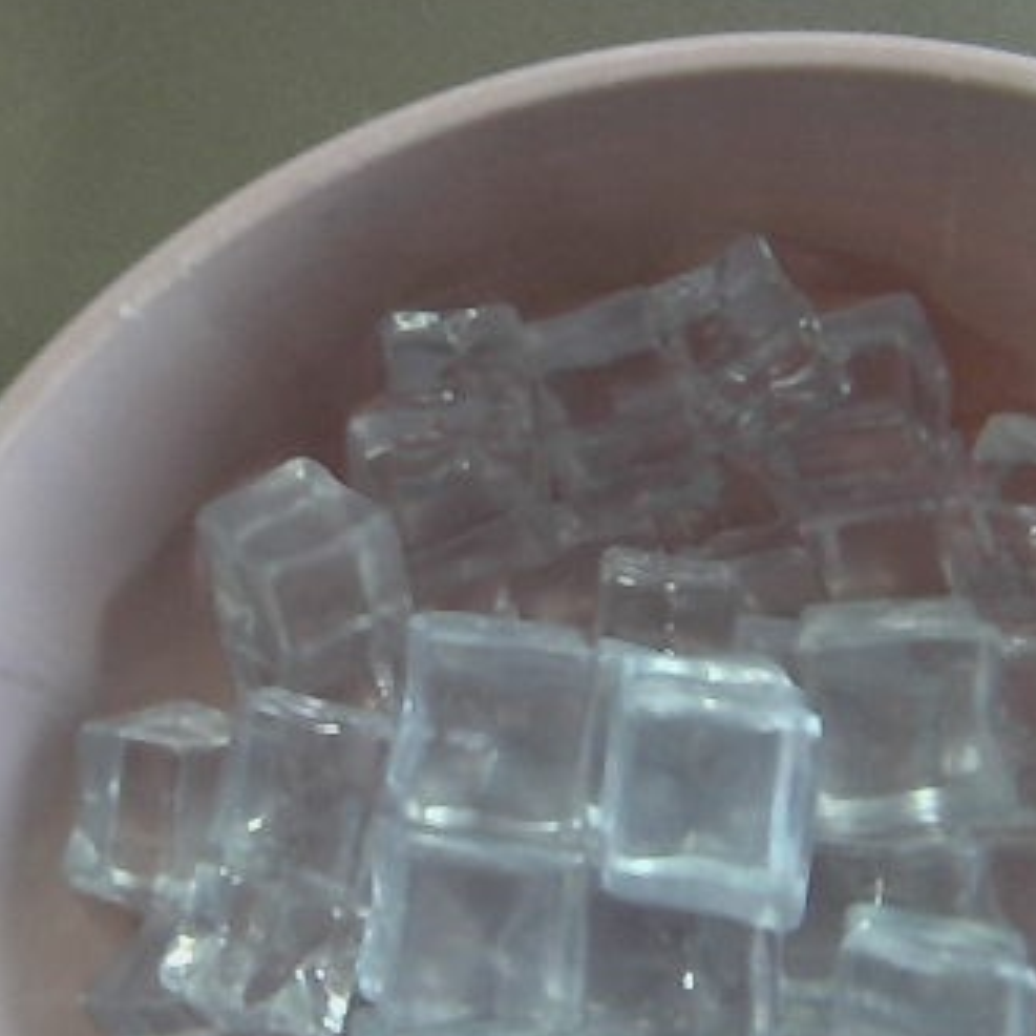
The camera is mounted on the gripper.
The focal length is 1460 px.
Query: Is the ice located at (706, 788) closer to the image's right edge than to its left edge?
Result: yes
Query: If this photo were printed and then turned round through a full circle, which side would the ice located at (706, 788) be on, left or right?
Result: right
